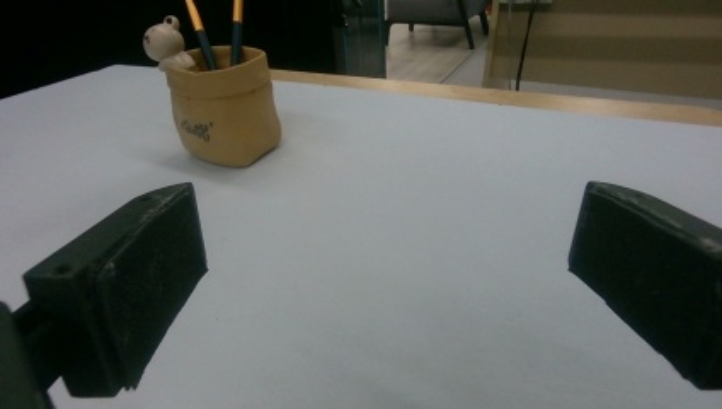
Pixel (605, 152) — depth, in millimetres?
277mm.

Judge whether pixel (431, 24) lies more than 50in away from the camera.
Yes.

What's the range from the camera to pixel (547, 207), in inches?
9in.

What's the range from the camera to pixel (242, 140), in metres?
0.28m.

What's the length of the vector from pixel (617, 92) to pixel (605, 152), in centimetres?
134cm.

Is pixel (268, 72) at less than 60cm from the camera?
Yes.

